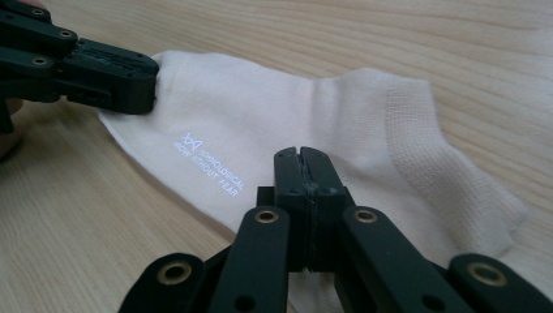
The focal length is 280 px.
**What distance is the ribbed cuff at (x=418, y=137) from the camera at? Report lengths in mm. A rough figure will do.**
99

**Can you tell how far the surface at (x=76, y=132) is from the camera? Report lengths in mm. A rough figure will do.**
178

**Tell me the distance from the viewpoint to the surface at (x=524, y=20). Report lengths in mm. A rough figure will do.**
130

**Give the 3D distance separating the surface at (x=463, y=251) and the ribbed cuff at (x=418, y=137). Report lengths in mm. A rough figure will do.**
38

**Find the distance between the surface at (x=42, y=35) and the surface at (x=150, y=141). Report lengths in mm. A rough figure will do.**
71

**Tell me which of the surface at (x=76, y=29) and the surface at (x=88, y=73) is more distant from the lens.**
surface at (x=76, y=29)

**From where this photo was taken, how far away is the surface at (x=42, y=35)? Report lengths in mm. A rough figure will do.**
135

